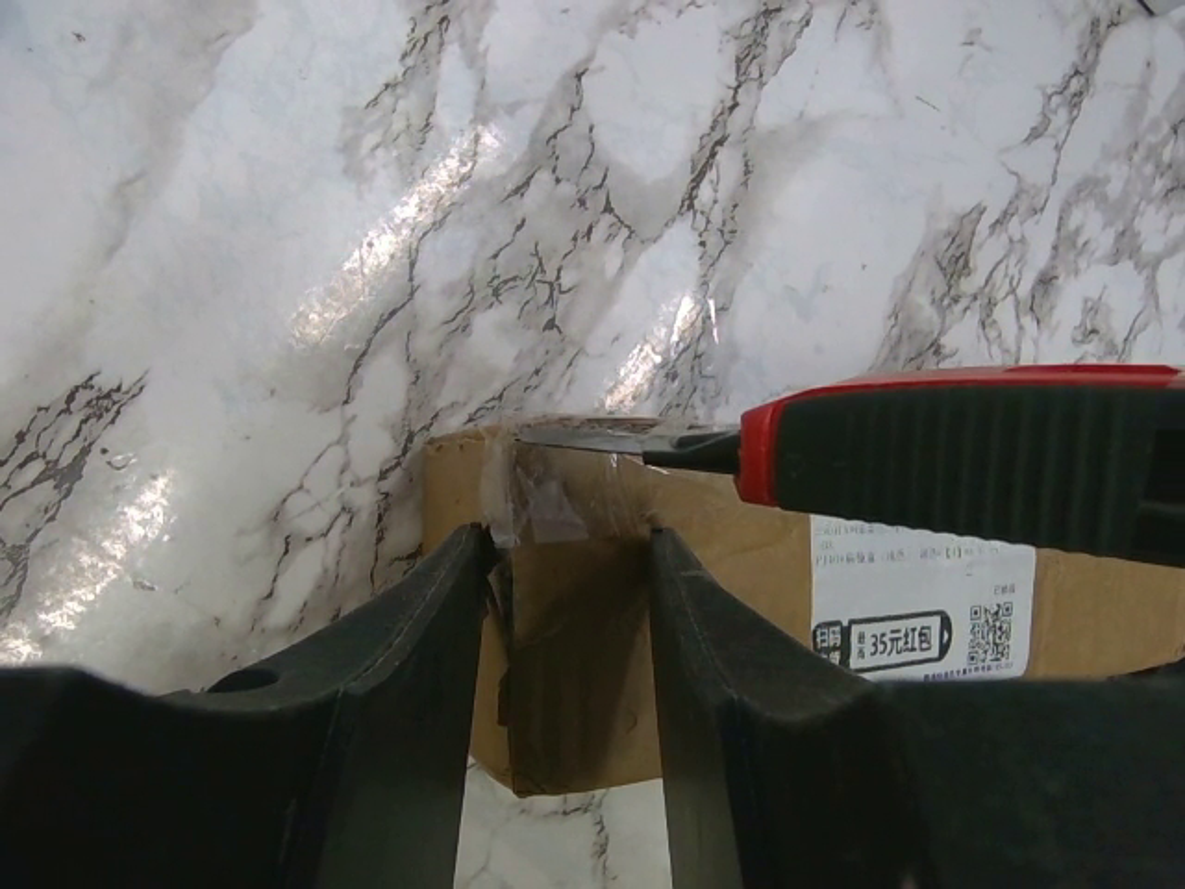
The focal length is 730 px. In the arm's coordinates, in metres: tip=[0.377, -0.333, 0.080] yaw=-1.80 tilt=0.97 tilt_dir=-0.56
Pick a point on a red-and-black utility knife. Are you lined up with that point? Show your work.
Red-and-black utility knife: pixel (1060, 454)
Where the gripper would land if lowered straight down: (566, 544)
Error right in the picture ~ 0.009 m
Error up in the picture ~ 0.017 m
Picture right, in the arm's axes = (cos(yaw), sin(yaw)) = (cos(-1.80), sin(-1.80)) = (-0.227, -0.974)
Picture up, in the arm's axes = (-sin(yaw), cos(yaw)) = (0.974, -0.227)
Move = error right * picture right + error up * picture up = 0.009 * (-0.227, -0.974) + 0.017 * (0.974, -0.227) = (0.015, -0.013) m
Goal = tip + move = (0.377, -0.333) + (0.015, -0.013) = (0.392, -0.346) m
Length of the move = sqrt(0.015**2 + (-0.013)**2) = 0.01985 m
Lined up (within 0.02 m)? 0.01985 < 0.02, so yes
